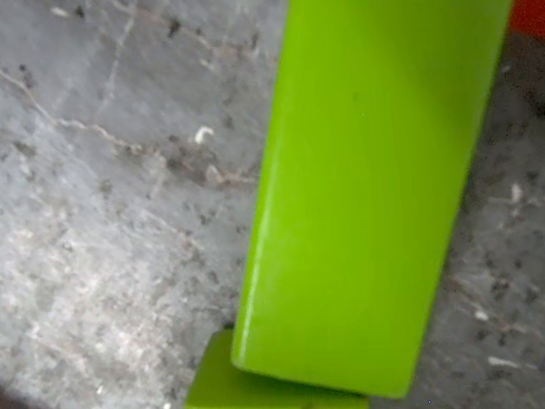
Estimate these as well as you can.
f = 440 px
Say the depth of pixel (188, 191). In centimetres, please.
9.5 centimetres

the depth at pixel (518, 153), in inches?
3.6 inches

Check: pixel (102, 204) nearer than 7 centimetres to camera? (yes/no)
No

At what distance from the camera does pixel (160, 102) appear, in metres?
0.094 metres

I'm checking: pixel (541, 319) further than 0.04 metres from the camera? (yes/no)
Yes

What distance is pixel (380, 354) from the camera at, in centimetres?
6.7 centimetres

